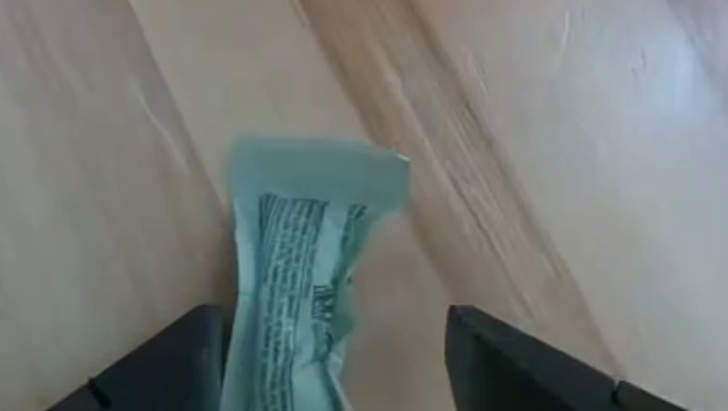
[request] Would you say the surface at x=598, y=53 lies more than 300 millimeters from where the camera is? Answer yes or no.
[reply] No
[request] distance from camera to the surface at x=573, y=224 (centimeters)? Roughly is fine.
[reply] 13 centimeters
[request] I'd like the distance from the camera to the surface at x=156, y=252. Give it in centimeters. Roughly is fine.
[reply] 11 centimeters
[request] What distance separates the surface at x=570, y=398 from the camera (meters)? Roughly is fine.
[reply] 0.08 meters
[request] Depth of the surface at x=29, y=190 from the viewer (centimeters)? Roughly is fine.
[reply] 10 centimeters
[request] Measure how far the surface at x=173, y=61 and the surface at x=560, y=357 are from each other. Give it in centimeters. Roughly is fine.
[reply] 8 centimeters
